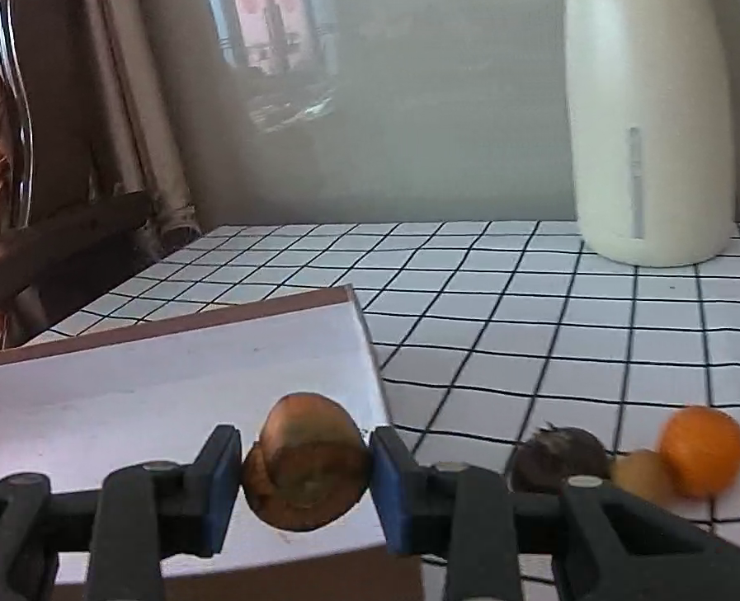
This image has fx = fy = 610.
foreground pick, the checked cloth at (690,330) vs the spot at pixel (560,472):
The spot at pixel (560,472)
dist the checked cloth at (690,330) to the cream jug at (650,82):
0.169 metres
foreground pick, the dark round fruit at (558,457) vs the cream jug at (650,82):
The dark round fruit
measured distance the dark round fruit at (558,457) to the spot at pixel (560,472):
0.006 metres
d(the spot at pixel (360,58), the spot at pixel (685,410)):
0.493 metres
